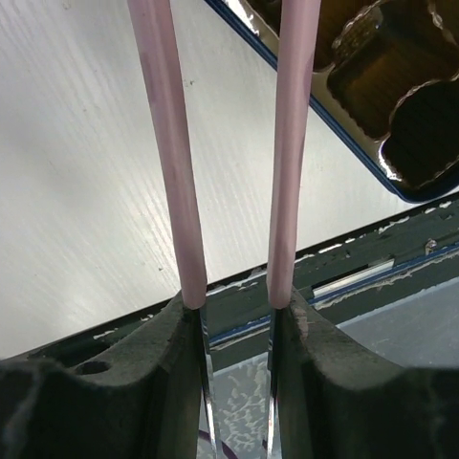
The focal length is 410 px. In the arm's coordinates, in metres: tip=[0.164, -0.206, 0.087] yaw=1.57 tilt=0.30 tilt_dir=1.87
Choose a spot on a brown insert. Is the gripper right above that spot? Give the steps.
Brown insert: at (405, 56)
Going straight down, the gripper lands at: (192, 157)
Error right in the picture ≈ 0.076 m
Error up in the picture ≈ 0.057 m
Picture right, in the arm's axes = (cos(yaw), sin(yaw)) = (cos(1.57), sin(1.57)) = (0.001, 1.000)
Picture up, in the arm's axes = (-sin(yaw), cos(yaw)) = (-1.000, 0.001)
Move = error right × picture right + error up × picture up = 0.076 × (0.001, 1.000) + 0.057 × (-1.000, 0.001) = (-0.057, 0.076) m
Target = tip + move = (0.164, -0.206) + (-0.057, 0.076) = (0.107, -0.130) m
Length of the move = √((-0.057)² + 0.076²) = 0.095 m
Lined up (within 0.02 m)? 0.095 ≥ 0.02, so no
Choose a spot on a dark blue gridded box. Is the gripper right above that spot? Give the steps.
Dark blue gridded box: at (445, 74)
Going straight down, the gripper lands at: (192, 157)
Error right in the picture ≈ 0.089 m
Error up in the picture ≈ 0.052 m
Picture right, in the arm's axes = (cos(yaw), sin(yaw)) = (cos(1.57), sin(1.57)) = (0.001, 1.000)
Picture up, in the arm's axes = (-sin(yaw), cos(yaw)) = (-1.000, 0.001)
Move = error right × picture right + error up × picture up = 0.089 × (0.001, 1.000) + 0.052 × (-1.000, 0.001) = (-0.052, 0.089) m
Target = tip + move = (0.164, -0.206) + (-0.052, 0.089) = (0.112, -0.117) m
Length of the move = √((-0.052)² + 0.089²) = 0.103 m
Lined up (within 0.02 m)? 0.103 ≥ 0.02, so no
